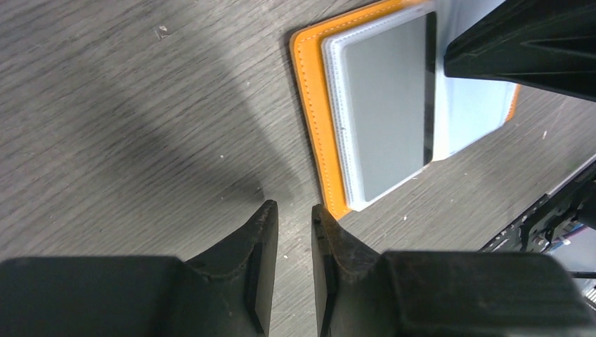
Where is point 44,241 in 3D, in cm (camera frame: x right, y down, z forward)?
(-9.5, 2.7, 11.3)

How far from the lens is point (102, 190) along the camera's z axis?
11.5 cm

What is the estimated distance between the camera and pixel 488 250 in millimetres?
320

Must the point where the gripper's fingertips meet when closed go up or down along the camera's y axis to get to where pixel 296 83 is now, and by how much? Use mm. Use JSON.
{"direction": "up", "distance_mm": 56}

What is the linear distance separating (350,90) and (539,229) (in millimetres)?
338

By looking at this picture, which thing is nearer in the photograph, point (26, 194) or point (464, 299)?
point (464, 299)

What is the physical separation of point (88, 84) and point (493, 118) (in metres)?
0.21

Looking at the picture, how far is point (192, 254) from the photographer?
14.7cm

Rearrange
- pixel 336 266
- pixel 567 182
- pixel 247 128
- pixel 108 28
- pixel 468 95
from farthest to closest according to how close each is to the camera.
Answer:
pixel 567 182, pixel 468 95, pixel 247 128, pixel 108 28, pixel 336 266

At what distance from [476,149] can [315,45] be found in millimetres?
162

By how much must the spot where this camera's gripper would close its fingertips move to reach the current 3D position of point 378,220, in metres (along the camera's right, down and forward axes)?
(0.057, 0.016, 0.056)

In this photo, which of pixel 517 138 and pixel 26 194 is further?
pixel 517 138

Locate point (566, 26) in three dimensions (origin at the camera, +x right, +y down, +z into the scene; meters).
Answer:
(0.094, -0.051, 0.106)

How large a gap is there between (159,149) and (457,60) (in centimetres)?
13.7

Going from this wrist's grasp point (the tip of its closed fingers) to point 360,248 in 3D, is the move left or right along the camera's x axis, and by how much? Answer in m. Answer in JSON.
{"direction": "right", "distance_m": 0.020}

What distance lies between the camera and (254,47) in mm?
117

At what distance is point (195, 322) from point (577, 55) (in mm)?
151

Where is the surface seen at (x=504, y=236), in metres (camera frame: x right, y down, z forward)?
(0.223, 0.072, 0.325)

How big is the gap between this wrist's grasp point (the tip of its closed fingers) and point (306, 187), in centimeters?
1.6

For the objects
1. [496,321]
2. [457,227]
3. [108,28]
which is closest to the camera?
[496,321]

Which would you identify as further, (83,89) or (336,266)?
(83,89)

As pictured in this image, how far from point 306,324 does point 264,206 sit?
13.4cm

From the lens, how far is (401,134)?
16.0 cm

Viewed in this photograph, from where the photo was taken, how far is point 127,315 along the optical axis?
0.099ft

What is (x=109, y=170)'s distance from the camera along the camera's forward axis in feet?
0.37

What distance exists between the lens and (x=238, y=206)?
0.482 feet

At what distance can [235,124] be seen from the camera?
12.8 cm
